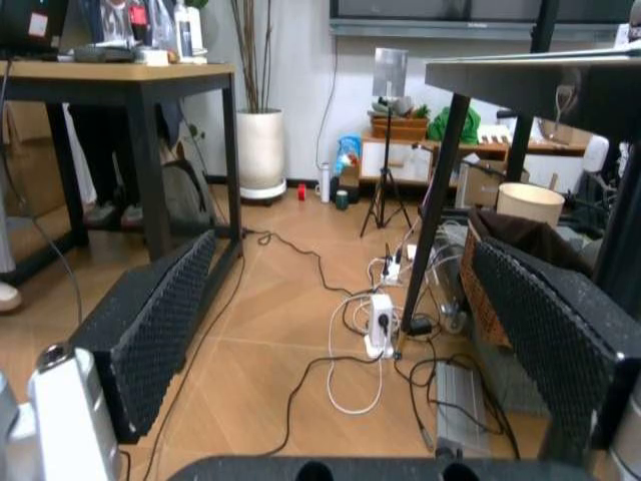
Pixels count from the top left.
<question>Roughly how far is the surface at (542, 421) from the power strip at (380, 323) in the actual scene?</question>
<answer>1.8 feet</answer>
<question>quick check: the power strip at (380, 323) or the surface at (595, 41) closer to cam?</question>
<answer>Going with the power strip at (380, 323).</answer>
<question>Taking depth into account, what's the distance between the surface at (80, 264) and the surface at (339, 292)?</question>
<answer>It's about 4.4 feet.</answer>
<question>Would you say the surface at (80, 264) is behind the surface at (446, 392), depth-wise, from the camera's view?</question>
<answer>Yep.</answer>
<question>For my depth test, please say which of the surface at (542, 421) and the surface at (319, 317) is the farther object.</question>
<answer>That would be the surface at (319, 317).</answer>
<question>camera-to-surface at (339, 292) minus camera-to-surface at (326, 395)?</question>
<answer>By about 1.5 feet.</answer>
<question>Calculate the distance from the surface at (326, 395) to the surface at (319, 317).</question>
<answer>Best guess: 1.1 feet.</answer>
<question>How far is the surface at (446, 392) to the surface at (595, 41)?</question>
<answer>Somewhere around 7.5 feet.</answer>
